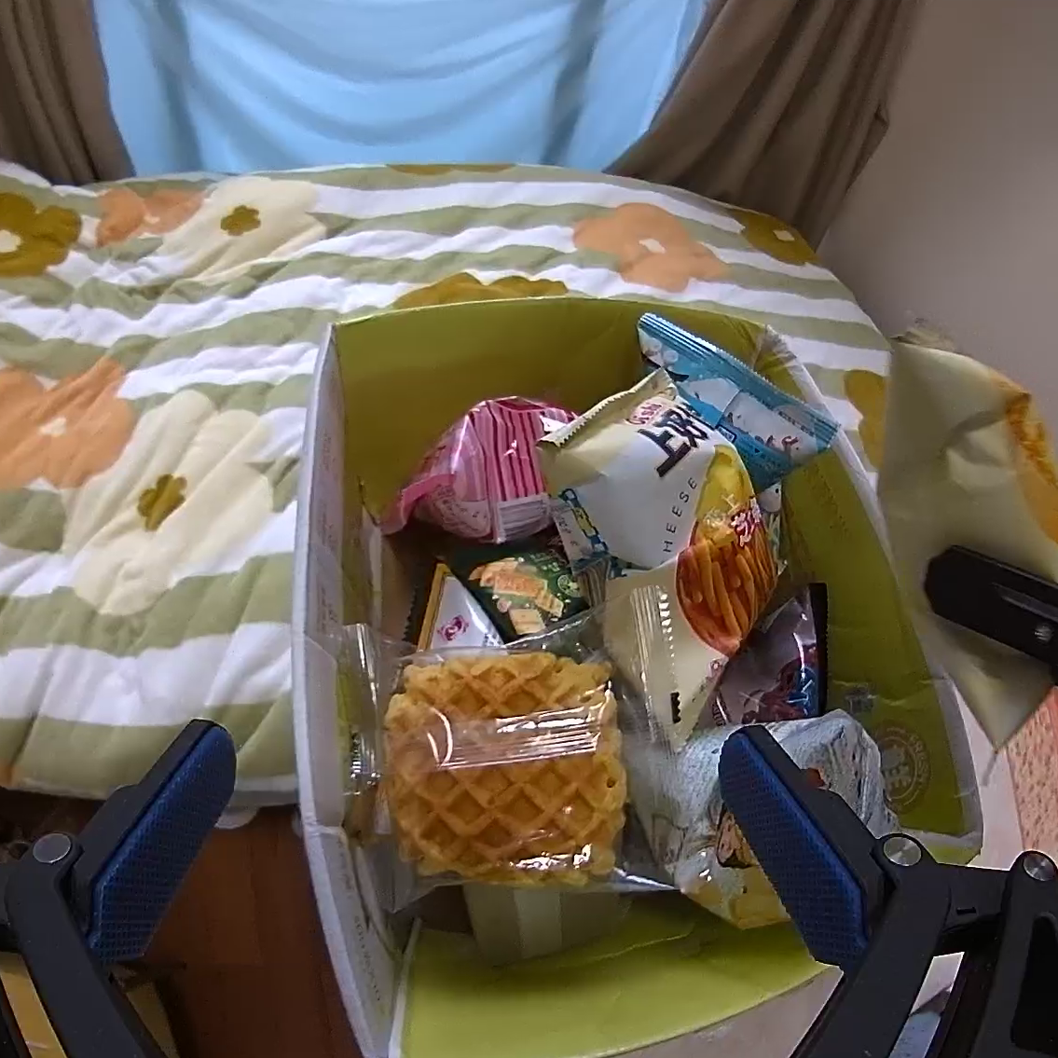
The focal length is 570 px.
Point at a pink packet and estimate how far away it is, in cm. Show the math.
Position in the image: (482, 461)
Endpoints: (461, 537), (493, 399)
Size in the image = √((493 - 461)² + (537 - 399)²) = 142 px
Physical size ≈ 6.6 cm
Distance from the camera = focal length × physical size / size in the image = 570 × 6.6 / 142 = 26.5 cm
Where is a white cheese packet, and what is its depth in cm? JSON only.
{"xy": [631, 479], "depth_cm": 20.2}
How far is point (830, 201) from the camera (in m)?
1.017
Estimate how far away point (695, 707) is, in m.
0.193
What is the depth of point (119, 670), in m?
0.449
